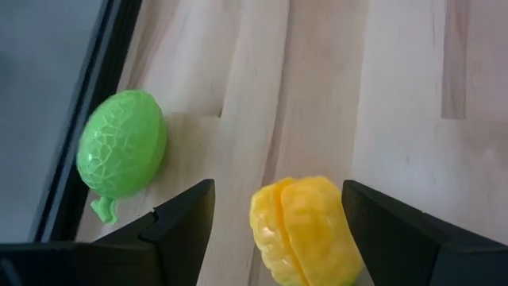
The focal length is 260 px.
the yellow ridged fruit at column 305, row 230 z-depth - 11.0 cm
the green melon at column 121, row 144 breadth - 6.2 cm
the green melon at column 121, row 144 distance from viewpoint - 14.3 cm
